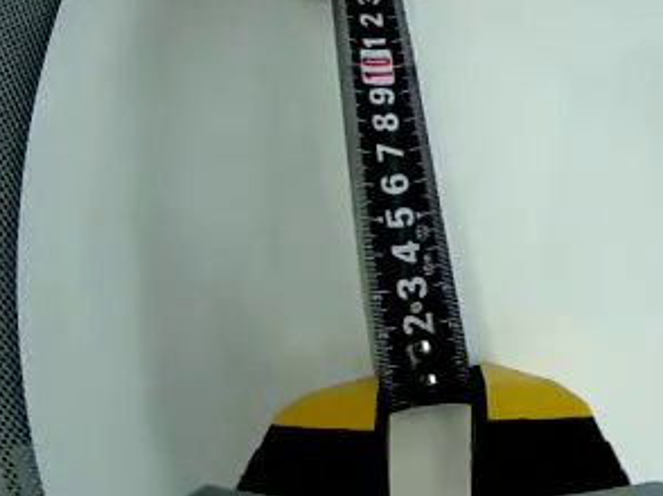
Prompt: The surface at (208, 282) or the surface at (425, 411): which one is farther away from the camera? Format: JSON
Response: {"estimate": "surface at (208, 282)"}

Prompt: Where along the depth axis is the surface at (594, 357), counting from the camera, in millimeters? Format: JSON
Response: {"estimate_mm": 121}

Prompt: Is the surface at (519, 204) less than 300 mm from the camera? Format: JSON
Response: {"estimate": true}

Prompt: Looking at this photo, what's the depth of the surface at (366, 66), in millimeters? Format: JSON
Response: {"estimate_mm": 144}

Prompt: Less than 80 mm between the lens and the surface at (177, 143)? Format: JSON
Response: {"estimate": false}

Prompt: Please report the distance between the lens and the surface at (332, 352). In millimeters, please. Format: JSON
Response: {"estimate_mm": 143}

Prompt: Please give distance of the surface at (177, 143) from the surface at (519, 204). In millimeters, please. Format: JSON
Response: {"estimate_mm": 124}

